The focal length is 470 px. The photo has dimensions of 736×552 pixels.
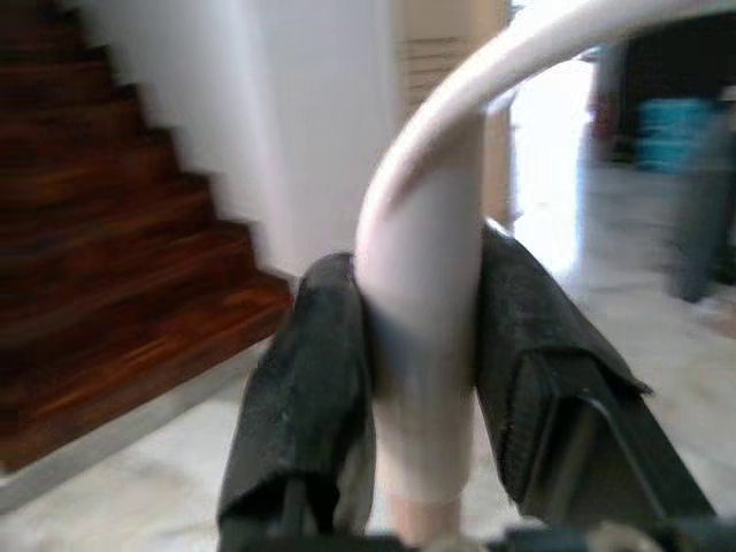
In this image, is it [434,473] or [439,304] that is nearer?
[439,304]

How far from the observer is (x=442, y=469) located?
94mm

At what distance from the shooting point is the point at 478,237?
7.1 cm

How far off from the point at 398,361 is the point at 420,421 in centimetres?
1.5

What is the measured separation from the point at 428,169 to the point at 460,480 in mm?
70

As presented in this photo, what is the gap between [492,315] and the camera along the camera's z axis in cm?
6.9

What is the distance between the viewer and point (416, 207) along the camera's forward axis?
65 millimetres

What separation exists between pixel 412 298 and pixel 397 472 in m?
0.044

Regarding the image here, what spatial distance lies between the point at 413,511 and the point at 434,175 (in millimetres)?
74

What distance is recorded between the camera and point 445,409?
0.277ft

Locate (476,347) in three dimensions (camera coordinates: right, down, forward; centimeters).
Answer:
(1.8, 1.3, 7.8)

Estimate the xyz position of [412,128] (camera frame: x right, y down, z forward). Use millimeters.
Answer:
(6, -19, 61)

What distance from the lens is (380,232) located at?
0.069 metres

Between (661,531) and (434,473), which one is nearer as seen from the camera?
(661,531)

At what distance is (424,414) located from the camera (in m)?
0.084

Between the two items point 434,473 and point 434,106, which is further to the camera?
point 434,473

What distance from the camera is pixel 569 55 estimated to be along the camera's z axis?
59 millimetres

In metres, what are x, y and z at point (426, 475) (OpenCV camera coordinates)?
(0.012, 0.041, 0.094)

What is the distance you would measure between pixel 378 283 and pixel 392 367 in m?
0.016

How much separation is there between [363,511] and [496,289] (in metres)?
0.038

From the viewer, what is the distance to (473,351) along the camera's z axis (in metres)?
0.079
